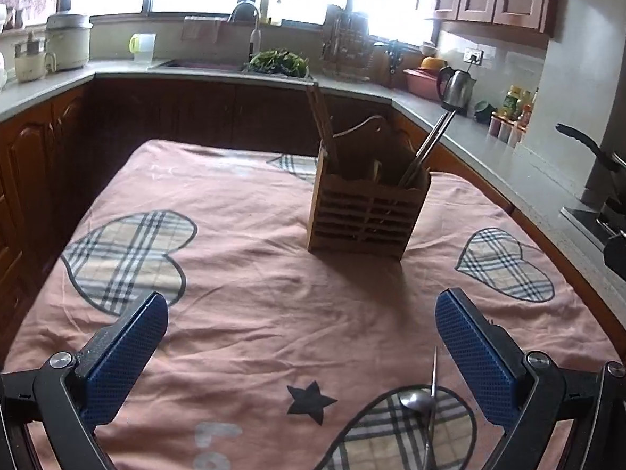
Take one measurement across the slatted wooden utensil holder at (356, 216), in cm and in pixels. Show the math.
Real size ≈ 19.1 cm
Opposite edges: (361, 253), (382, 118)
Size in the image = sqrt((382 - 361)^2 + (253 - 118)^2) = 137 px
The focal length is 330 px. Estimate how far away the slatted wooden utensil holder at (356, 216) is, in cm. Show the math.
Depth = focal length * real size / size in the image = 330 * 19.1 / 137 = 46.0 cm
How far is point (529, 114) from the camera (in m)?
1.083
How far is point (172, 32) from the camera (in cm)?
167.9
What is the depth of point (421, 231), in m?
0.537
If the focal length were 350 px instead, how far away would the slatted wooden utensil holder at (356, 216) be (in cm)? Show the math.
Depth = focal length * real size / size in the image = 350 * 19.1 / 137 = 48.8 cm
